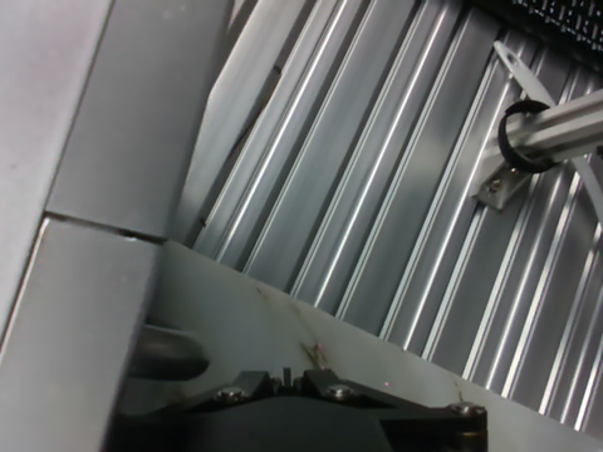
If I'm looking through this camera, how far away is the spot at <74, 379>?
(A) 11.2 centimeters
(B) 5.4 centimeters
A
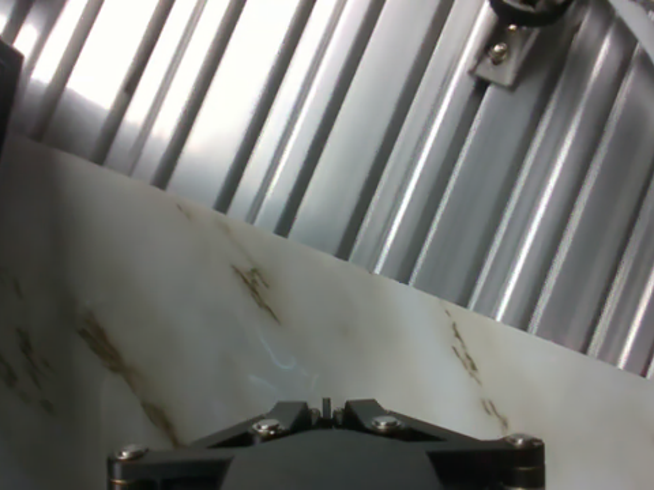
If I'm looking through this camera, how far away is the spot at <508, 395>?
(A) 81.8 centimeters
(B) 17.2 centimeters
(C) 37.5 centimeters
C
